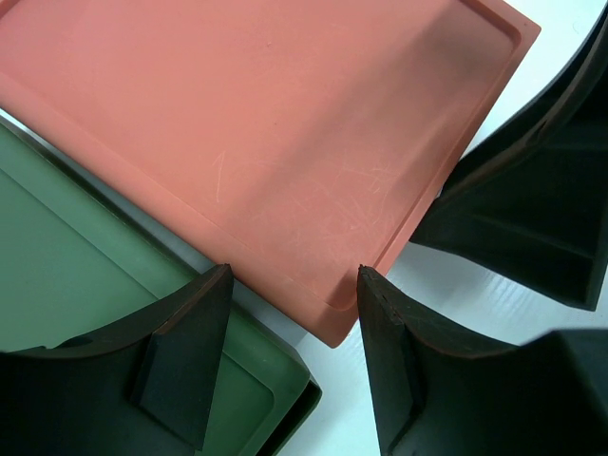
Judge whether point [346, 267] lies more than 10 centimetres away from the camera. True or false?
True

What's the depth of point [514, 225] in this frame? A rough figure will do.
Its depth is about 14 centimetres.

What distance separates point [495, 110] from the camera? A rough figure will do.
Its depth is about 26 centimetres.

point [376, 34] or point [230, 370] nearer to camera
Should be point [230, 370].

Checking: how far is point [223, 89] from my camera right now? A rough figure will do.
16 centimetres or so.

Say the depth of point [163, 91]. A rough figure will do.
It's 16 centimetres away.

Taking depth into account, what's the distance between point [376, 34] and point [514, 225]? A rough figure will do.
It's about 10 centimetres.

